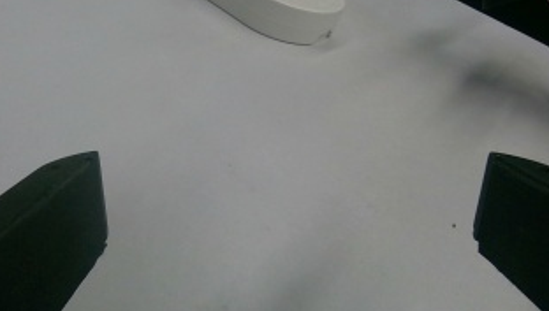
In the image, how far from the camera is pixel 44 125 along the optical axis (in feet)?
0.58

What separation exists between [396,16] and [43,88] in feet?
1.20

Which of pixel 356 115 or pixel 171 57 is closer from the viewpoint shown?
pixel 171 57

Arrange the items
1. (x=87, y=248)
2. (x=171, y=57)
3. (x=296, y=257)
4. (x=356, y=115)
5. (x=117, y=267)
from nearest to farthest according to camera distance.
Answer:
(x=87, y=248)
(x=117, y=267)
(x=296, y=257)
(x=171, y=57)
(x=356, y=115)

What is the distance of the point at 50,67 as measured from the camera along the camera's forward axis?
0.20m

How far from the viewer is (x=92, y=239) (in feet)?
0.26

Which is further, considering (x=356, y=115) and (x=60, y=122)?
(x=356, y=115)

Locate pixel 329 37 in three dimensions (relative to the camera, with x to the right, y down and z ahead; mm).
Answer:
(48, -104, 334)

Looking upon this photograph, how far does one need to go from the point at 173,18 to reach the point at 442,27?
0.32 metres

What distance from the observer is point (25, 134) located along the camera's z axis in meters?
0.17

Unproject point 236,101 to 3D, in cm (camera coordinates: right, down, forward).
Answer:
(-2.4, -3.4, 23.6)

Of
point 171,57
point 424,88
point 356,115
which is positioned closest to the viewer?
point 171,57

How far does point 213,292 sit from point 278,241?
0.128ft

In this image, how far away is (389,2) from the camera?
446 millimetres

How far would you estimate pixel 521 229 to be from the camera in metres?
0.08

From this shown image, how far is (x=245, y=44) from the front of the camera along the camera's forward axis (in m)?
0.28

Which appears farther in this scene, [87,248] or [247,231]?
[247,231]

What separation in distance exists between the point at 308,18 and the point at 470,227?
181 millimetres

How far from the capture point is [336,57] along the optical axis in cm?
31.4

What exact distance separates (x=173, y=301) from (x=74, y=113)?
109 millimetres

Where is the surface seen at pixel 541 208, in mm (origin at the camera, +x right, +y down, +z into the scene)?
(50, 10, 74)

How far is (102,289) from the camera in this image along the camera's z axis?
13.8 cm

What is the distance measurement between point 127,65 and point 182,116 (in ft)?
0.17
